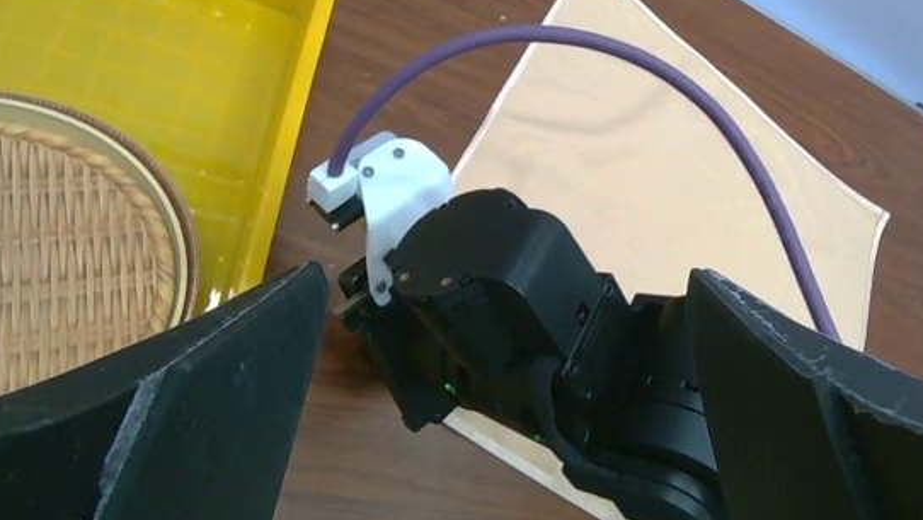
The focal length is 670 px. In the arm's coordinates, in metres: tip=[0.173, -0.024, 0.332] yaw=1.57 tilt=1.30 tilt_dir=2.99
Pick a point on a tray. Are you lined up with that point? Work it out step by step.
Tray: at (142, 11)
Spot straight below the gripper: (264, 400)
Offset right in the image ≈ -0.119 m
Offset up in the image ≈ 0.247 m
Image right, in the arm's axes = (cos(yaw), sin(yaw)) = (cos(1.57), sin(1.57)) = (0.001, 1.000)
Image up, in the arm's axes = (-sin(yaw), cos(yaw)) = (-1.000, 0.001)
Move = offset right × image right + offset up × image up = -0.119 × (0.001, 1.000) + 0.247 × (-1.000, 0.001) = (-0.247, -0.119) m
New position = tip + move = (0.173, -0.024) + (-0.247, -0.119) = (-0.074, -0.143) m
Distance to move = √((-0.247)² + (-0.119)²) = 0.274 m
Lined up (within 0.02 m)? 0.274 ≥ 0.02, so no
